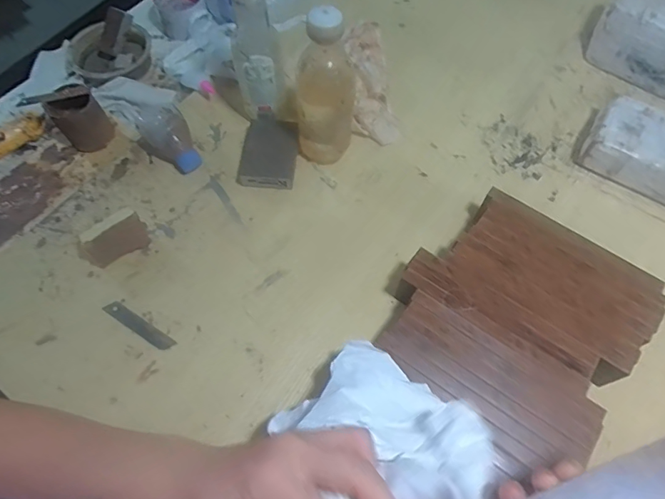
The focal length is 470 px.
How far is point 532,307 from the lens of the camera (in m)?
0.501

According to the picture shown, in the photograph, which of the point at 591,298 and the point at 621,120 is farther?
the point at 621,120

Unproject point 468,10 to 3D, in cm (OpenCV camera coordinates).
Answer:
(23.7, -41.8, 82.0)

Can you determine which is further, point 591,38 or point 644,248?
point 591,38

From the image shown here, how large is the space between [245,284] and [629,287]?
43.7 cm

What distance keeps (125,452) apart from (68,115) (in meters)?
0.519

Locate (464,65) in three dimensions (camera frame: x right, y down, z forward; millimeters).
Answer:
(212, -294, 751)

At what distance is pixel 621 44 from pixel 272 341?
0.661 m

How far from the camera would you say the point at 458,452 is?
0.354 meters

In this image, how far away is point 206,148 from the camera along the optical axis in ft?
2.209

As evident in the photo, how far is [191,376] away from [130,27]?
1.782 ft

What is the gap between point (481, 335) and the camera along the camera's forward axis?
1.610 feet

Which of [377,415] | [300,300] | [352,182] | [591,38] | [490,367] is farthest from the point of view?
[591,38]

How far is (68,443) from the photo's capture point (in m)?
0.324

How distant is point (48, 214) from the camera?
62.7 centimetres

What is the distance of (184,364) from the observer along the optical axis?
0.536 metres

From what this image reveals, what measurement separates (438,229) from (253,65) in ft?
1.041

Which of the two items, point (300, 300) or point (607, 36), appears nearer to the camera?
point (300, 300)

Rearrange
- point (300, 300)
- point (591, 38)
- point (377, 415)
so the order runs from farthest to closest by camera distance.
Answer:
point (591, 38), point (300, 300), point (377, 415)

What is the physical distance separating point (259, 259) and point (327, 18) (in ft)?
0.953

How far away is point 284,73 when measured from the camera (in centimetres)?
62.6

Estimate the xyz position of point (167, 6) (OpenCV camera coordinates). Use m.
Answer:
(-0.266, -0.393, 0.757)

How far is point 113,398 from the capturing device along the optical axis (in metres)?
0.518
